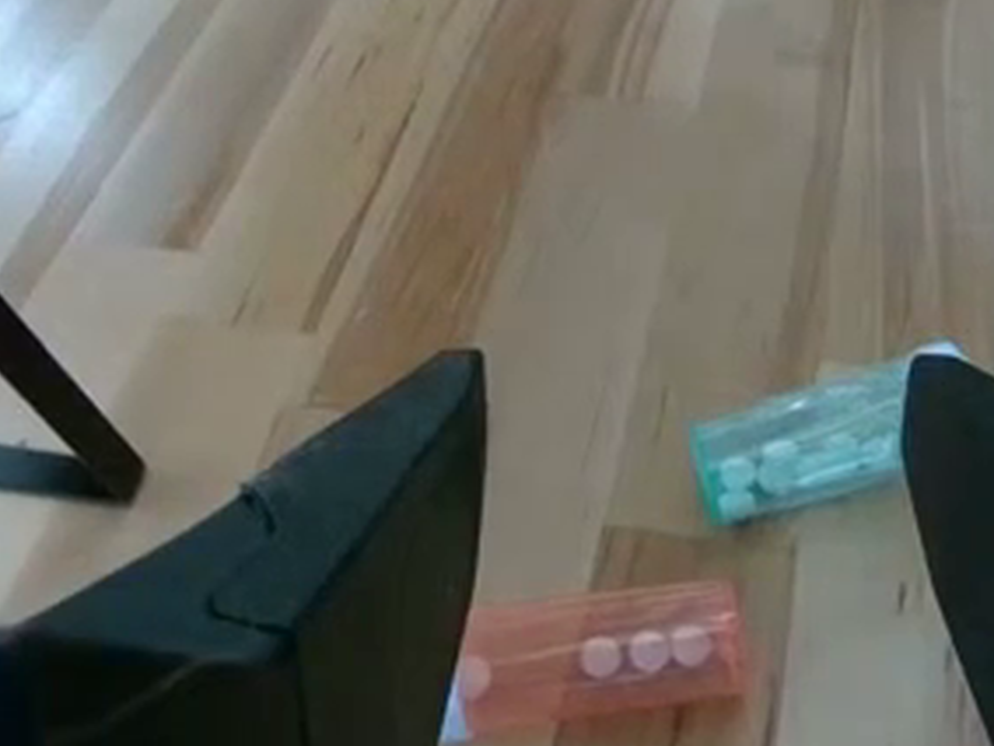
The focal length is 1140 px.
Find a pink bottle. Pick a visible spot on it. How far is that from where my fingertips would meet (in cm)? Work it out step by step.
Where the fingertips would meet: at (718, 411), depth ≈ 11.0 cm
Pink bottle: at (642, 646), depth ≈ 22.7 cm
Forward = object depth - fingertip depth = 22.7 - 11.0 = 11.7 cm
Right of the fingertips ≈ -0.4 cm
Down from the fingertips ≈ 6.8 cm
Distance = √(forward² + right² + down²) = √(11.7² + (-0.4)² + 6.8²) = 13.5 cm
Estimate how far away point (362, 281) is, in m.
0.308
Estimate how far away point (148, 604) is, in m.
0.060
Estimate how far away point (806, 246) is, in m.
0.298
